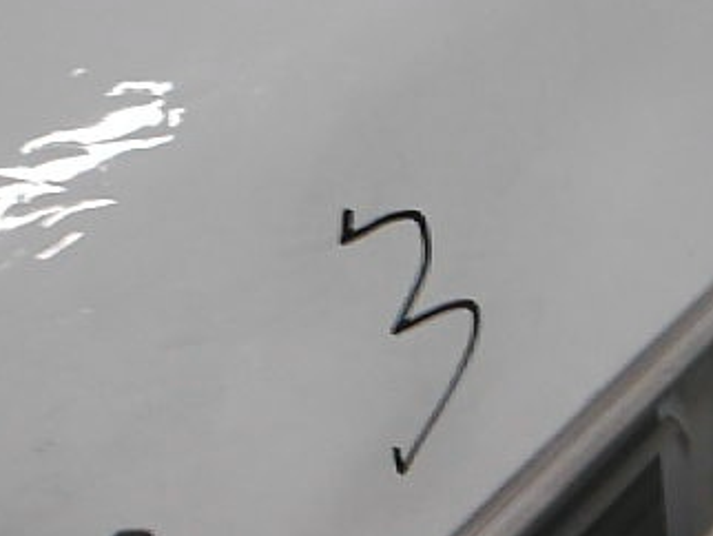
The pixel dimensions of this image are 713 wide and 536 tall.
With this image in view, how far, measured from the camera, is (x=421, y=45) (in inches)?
15.10

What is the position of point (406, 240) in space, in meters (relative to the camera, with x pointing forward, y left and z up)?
(0.378, -0.017, 0.010)

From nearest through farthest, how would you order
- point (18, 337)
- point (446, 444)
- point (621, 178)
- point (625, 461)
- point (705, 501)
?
1. point (18, 337)
2. point (446, 444)
3. point (621, 178)
4. point (625, 461)
5. point (705, 501)

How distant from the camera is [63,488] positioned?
0.32 meters

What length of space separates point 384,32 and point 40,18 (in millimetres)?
114

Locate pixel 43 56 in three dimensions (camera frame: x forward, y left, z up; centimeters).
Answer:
(32.8, 9.2, 6.2)

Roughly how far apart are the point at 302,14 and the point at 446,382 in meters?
0.13

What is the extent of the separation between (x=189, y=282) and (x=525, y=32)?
15.8 centimetres

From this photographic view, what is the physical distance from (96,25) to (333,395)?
0.454ft

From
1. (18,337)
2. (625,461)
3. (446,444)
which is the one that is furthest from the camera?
(625,461)

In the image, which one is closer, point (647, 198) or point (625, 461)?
point (647, 198)

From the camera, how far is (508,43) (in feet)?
1.31

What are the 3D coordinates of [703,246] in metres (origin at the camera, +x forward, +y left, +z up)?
(0.436, -0.139, 0.008)

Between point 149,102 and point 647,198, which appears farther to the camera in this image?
point 647,198

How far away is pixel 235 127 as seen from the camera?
0.35 m

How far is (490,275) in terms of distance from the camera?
39.3 centimetres

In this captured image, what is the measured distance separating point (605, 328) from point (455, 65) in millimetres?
115

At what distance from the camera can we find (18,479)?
31.7 cm

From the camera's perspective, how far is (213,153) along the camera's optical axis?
349mm

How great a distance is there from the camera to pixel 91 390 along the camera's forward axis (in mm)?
328

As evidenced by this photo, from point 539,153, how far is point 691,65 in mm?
83

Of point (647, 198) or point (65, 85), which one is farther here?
point (647, 198)

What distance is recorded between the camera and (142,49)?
341mm
